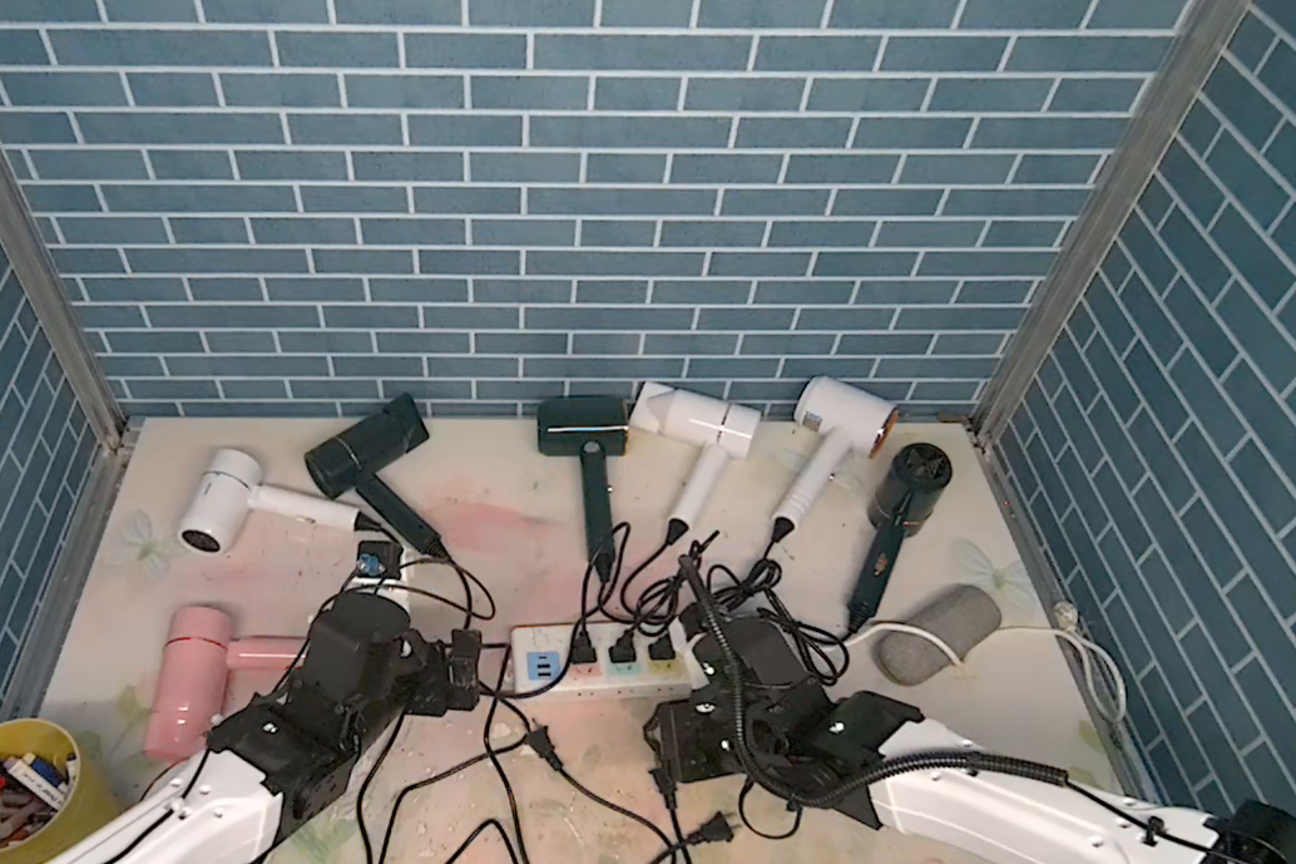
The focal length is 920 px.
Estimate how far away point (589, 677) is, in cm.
95.7
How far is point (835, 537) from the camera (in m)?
1.12
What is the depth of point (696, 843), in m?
0.88
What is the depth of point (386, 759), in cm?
92.9
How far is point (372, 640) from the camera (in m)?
0.63
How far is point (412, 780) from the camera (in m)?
0.92
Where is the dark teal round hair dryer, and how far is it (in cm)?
(904, 503), 107.3 cm
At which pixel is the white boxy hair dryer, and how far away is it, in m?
(696, 485), 1.129 m
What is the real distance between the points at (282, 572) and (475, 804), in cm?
36.9
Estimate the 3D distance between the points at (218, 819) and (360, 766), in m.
0.40
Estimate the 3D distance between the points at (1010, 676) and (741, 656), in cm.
51.4
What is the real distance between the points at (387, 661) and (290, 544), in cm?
49.3
